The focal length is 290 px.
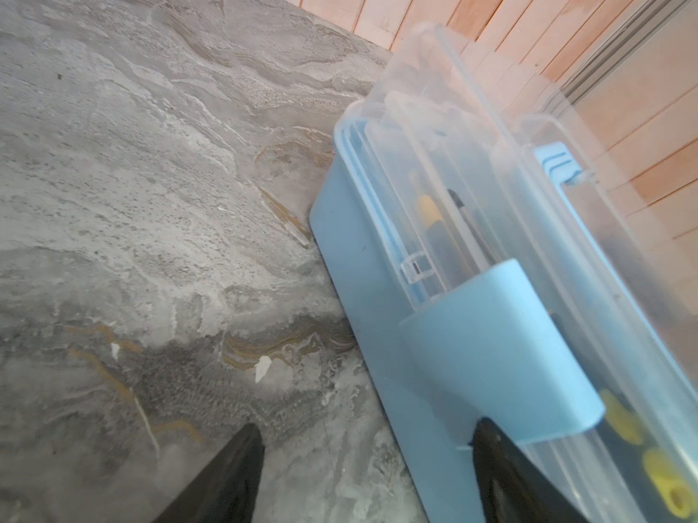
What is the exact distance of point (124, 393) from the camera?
0.13 meters

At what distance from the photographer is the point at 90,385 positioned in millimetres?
125

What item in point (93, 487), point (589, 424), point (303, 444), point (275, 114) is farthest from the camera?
point (275, 114)

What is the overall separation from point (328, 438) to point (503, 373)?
0.10 m

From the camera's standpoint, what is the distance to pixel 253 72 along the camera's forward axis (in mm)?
262

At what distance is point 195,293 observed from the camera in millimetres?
159

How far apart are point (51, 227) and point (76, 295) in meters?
0.04

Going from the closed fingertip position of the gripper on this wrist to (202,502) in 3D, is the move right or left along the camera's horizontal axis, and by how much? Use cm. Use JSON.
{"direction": "left", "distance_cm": 3.7}

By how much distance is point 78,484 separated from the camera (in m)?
0.11

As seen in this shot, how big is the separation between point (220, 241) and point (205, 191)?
3.5 centimetres

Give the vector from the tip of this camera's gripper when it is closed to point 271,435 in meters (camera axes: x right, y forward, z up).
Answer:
(-0.042, 0.050, -0.025)

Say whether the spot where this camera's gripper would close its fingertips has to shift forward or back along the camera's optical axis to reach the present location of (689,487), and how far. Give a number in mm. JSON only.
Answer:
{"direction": "back", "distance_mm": 21}

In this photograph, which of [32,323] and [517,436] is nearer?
[517,436]

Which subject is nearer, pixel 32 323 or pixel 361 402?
pixel 32 323

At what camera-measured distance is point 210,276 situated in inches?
6.54

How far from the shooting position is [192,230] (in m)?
0.17

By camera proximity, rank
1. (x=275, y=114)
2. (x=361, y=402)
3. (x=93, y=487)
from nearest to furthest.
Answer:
(x=93, y=487)
(x=361, y=402)
(x=275, y=114)

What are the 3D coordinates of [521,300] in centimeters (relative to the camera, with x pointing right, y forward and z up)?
(5.0, 8.1, -1.1)

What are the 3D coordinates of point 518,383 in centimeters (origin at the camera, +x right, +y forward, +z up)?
(5.0, 8.2, -3.3)

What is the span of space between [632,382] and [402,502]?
5.00 inches

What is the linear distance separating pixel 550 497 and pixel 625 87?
0.77 meters

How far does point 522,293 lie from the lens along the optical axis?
0.08 meters

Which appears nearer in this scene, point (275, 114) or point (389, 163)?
point (389, 163)

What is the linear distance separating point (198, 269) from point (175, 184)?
0.05 metres

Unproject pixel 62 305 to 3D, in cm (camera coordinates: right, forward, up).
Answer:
(-12.3, 13.4, -1.8)

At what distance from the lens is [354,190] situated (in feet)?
0.45

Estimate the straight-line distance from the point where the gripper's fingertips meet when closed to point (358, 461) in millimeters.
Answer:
75
